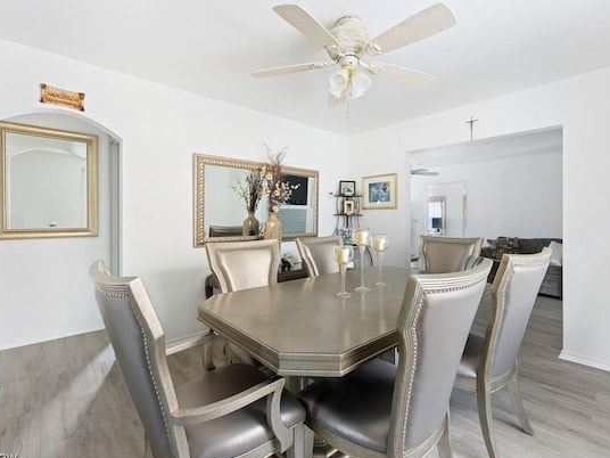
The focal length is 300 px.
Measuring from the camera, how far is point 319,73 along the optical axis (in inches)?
103

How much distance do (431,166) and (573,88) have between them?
4793 mm

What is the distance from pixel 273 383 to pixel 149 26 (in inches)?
89.2

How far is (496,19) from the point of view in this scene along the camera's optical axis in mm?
1834

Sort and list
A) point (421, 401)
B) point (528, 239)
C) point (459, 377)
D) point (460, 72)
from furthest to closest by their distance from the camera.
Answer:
point (528, 239) > point (460, 72) > point (459, 377) > point (421, 401)

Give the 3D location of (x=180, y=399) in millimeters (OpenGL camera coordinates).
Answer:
(-504, -689, -1253)

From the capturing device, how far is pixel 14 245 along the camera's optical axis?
3.02 meters

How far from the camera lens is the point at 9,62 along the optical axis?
86.8 inches

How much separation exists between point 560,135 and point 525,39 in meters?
3.03

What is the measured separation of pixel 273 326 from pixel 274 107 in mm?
2850

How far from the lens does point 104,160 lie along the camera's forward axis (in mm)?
3476

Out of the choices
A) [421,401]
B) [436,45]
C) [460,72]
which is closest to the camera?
[421,401]

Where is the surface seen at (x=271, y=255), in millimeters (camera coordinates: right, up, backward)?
(-249, -198, -2272)

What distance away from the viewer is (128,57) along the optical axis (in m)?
2.38

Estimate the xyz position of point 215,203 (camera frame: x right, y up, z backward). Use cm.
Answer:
(-97, 28, -330)

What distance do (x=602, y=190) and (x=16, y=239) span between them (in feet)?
17.6

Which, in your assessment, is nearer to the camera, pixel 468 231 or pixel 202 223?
pixel 202 223

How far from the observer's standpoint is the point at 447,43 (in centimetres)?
211

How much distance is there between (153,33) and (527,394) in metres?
3.61

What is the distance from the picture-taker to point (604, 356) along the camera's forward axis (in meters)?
2.48

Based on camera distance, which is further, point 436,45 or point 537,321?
point 537,321

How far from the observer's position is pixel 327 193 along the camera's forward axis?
14.6ft

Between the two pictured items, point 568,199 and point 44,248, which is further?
point 44,248
